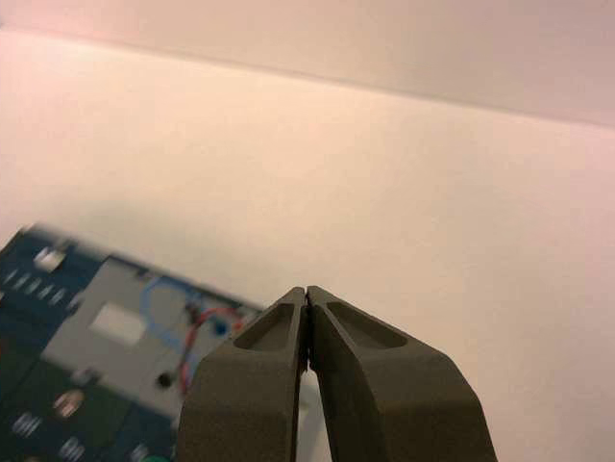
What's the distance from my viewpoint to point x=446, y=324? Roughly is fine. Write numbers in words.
forty-four centimetres

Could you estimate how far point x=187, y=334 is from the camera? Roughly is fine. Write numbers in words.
thirty-five centimetres

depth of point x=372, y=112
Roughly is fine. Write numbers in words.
sixty-one centimetres

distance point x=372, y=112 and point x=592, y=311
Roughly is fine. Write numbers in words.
thirty-seven centimetres

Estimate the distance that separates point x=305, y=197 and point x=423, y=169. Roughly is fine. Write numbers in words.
sixteen centimetres

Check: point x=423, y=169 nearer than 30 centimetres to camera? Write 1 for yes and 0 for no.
0

